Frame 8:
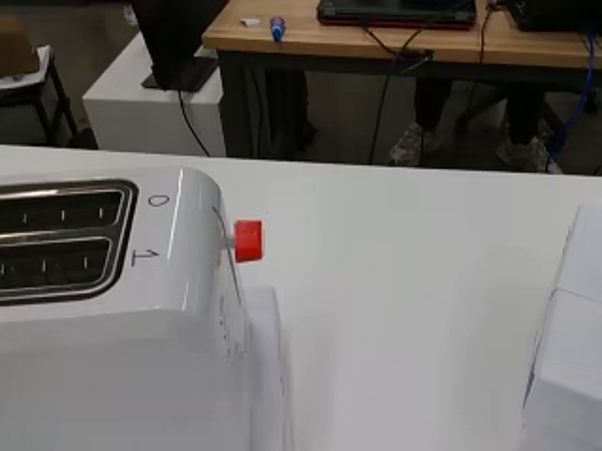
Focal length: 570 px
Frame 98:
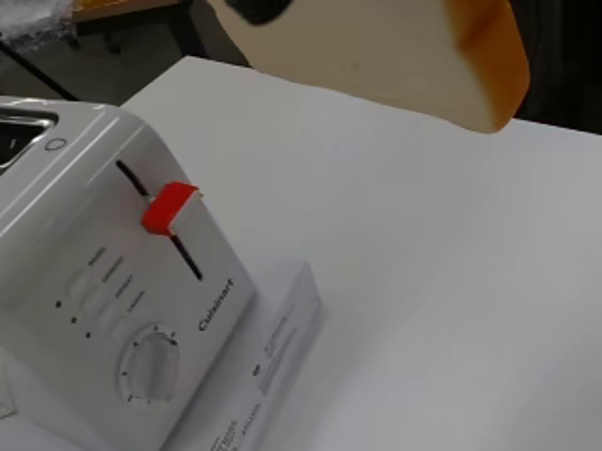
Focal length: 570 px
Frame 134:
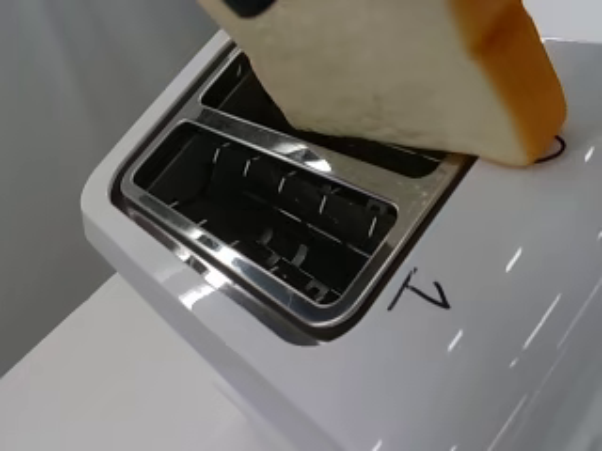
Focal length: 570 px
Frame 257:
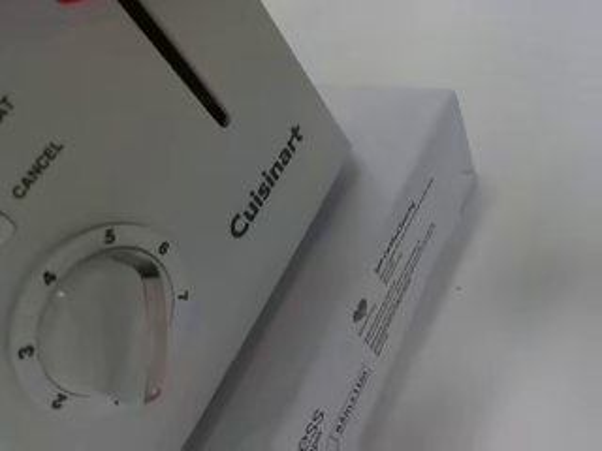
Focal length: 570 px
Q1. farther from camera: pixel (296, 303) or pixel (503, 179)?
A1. pixel (503, 179)

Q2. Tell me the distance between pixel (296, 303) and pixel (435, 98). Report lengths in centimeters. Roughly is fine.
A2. 10

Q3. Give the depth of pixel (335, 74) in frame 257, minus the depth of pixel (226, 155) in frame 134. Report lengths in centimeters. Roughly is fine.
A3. 11

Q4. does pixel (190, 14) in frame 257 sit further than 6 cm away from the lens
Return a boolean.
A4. true

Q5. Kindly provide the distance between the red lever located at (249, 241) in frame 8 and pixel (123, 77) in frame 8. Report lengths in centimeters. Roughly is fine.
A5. 141

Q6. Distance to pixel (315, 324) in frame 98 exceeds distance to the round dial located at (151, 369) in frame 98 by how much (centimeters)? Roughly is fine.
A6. 14

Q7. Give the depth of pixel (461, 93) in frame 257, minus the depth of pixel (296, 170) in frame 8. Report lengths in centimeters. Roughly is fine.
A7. -49

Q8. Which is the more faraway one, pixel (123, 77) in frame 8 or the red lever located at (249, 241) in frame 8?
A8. pixel (123, 77) in frame 8

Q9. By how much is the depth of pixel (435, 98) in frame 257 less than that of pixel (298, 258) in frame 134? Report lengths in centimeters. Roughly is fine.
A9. 4

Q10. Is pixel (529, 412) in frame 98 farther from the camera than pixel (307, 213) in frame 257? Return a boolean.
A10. true

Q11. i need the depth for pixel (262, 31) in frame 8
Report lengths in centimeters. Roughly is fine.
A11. 123

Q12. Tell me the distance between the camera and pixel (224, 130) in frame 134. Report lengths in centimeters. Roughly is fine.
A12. 25

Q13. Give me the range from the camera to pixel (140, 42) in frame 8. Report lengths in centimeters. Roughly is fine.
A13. 183

